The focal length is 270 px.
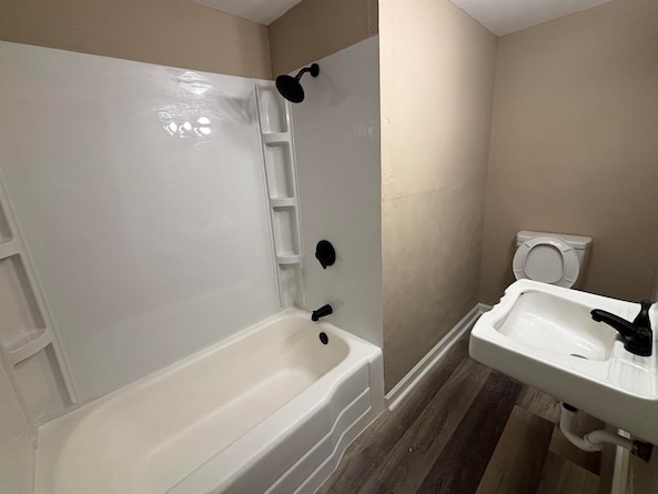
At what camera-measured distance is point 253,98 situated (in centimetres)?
150

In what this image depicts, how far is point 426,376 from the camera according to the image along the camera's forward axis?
68.6 inches

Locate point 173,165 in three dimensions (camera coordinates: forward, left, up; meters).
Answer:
(1.30, 0.74, 0.39)

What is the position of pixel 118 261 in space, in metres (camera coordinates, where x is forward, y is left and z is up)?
(1.22, 0.92, -0.06)

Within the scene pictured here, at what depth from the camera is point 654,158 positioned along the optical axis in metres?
1.37

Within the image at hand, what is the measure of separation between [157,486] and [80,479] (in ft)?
0.98

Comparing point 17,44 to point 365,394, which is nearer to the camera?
point 17,44

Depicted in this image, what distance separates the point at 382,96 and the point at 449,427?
163 cm

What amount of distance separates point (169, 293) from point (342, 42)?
143 centimetres

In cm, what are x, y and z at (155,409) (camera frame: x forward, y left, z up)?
(136, 83, -78)

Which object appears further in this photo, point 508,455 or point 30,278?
point 508,455

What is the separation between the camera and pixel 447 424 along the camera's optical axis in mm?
1424

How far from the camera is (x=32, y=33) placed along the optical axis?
3.11 ft

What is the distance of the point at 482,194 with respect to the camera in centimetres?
196

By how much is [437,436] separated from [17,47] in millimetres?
2325

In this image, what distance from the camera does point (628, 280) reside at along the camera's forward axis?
157 cm

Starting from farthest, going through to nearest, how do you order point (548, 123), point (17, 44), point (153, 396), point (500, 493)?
point (548, 123), point (153, 396), point (500, 493), point (17, 44)

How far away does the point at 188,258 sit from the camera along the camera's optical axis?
4.66ft

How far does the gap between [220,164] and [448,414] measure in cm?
182

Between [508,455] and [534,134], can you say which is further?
[534,134]

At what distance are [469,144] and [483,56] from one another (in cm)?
54

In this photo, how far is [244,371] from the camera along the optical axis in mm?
1642

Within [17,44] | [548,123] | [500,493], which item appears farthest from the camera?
[548,123]
